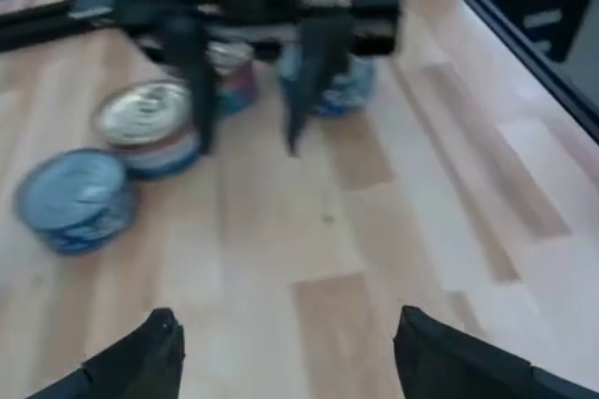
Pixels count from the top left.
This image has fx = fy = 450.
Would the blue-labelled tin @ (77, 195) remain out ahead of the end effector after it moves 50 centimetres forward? no
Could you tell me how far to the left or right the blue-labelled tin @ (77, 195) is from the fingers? left 13.6 centimetres
